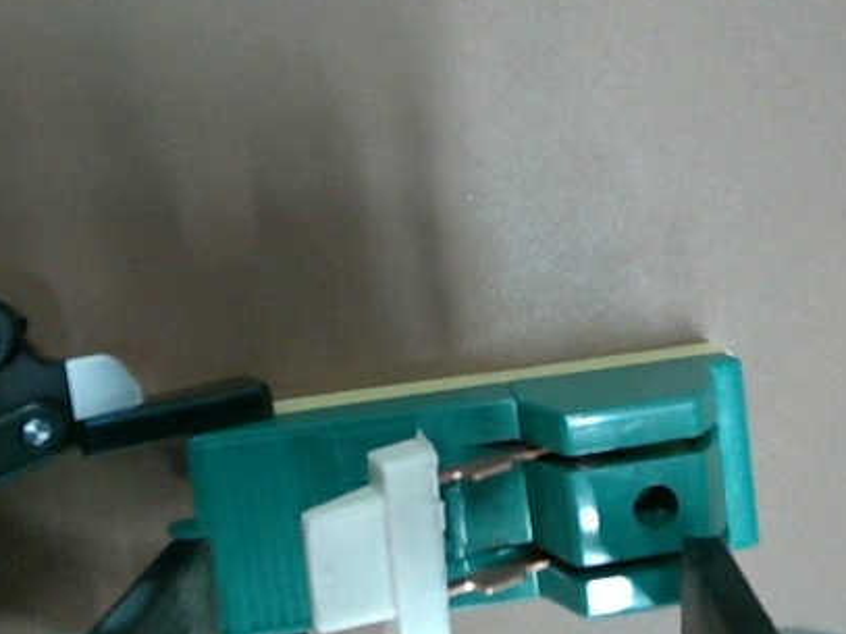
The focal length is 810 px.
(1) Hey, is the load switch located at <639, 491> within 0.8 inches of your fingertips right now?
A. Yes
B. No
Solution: B
